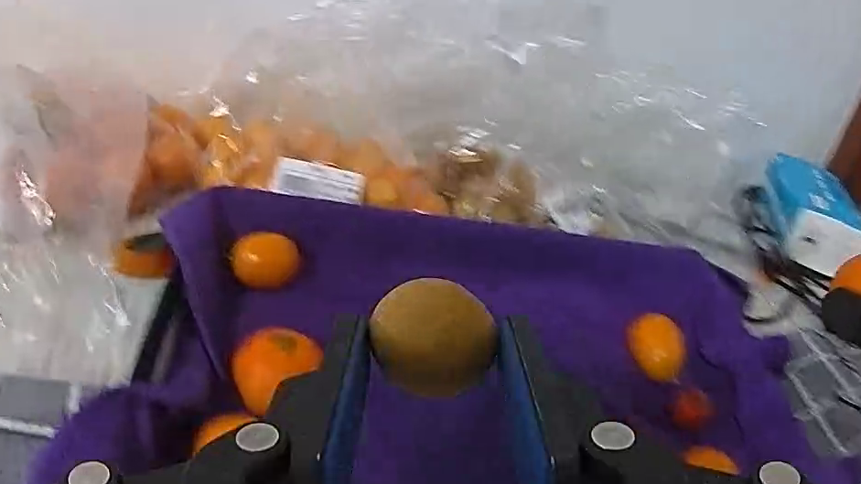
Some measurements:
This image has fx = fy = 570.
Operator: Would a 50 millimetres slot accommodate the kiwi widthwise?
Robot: yes
